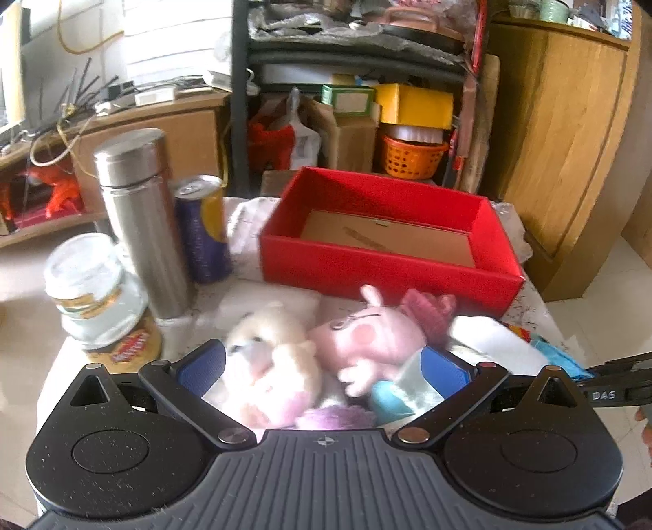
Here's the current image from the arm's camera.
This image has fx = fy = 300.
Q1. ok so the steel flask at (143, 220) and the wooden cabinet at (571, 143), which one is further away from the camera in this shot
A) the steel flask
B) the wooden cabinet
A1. B

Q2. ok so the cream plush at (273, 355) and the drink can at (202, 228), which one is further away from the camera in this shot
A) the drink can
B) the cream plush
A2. A

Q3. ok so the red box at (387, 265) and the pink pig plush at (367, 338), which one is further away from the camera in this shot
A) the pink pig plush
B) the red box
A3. B

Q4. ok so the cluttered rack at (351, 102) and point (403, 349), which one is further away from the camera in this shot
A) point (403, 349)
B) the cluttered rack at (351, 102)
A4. B

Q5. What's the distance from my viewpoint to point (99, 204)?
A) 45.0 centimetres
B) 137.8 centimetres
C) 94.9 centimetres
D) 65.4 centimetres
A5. D

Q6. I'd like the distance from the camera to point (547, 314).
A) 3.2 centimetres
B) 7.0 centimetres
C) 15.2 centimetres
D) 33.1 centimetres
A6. D

